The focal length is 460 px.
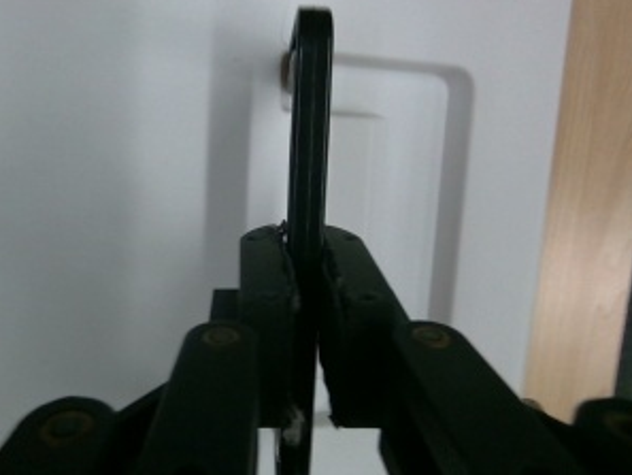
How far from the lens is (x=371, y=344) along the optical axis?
0.262 ft

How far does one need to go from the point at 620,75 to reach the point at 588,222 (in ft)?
0.337

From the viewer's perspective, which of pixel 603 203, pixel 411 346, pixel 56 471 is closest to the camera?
pixel 56 471

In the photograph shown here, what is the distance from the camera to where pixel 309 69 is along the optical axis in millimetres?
90

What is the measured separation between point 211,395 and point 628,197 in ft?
1.289

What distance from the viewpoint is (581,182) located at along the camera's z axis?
350 millimetres

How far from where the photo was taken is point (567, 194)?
0.347 m

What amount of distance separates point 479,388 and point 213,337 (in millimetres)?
38

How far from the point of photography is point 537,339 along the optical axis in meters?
0.360

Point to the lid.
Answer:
[109, 177]

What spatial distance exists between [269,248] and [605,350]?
37.4 centimetres

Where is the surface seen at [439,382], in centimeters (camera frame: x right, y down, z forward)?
(1.6, 2.0, 6.5)

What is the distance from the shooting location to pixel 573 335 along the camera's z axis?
370mm

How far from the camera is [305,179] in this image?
0.306 feet

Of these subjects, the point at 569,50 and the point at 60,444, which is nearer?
the point at 60,444

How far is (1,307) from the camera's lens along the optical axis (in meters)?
0.232

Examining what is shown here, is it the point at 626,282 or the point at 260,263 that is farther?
the point at 626,282

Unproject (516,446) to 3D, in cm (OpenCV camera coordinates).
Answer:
(2.2, 2.4, 5.5)
